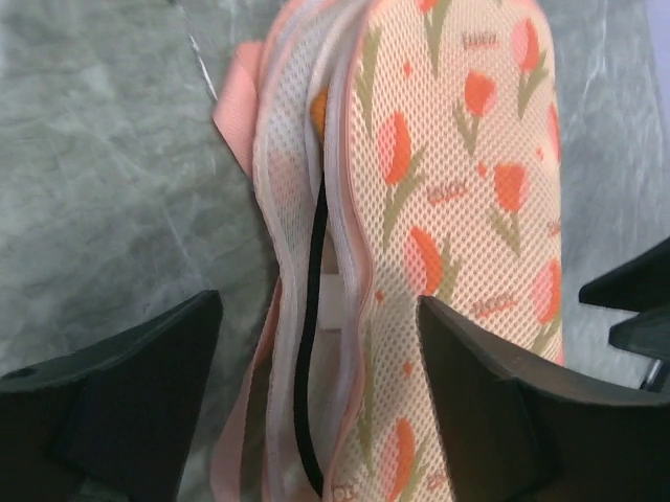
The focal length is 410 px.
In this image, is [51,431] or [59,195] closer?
[51,431]

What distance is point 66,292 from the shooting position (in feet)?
0.414

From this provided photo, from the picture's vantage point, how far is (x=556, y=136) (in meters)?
0.210

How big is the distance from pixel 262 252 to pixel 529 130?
0.138 meters

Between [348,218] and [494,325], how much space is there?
0.086m

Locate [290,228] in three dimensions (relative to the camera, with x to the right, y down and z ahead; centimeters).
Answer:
(-1.7, -1.0, 16.0)

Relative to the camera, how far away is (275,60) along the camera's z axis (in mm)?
152

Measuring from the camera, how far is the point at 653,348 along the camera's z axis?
0.703ft

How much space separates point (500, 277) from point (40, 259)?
17.2cm

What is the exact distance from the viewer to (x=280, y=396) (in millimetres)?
149

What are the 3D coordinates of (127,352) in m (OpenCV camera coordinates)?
(-0.045, 0.021, 0.088)

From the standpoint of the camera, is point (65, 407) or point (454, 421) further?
point (454, 421)

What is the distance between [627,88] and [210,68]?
18.90 inches

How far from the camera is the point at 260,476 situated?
16.1 centimetres

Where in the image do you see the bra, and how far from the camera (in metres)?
(319, 108), 0.143 metres

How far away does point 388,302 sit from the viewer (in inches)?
6.13

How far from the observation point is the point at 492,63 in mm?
189

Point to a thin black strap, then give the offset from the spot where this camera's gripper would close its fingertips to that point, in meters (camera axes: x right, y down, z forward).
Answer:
[311,345], offset (-0.002, 0.017, 0.004)
